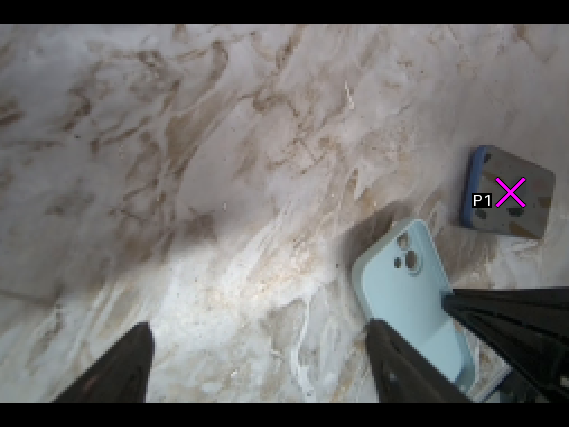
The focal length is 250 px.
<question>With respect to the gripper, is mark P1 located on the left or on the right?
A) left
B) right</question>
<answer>B) right</answer>
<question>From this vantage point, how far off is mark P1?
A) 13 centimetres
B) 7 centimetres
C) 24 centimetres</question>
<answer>C) 24 centimetres</answer>
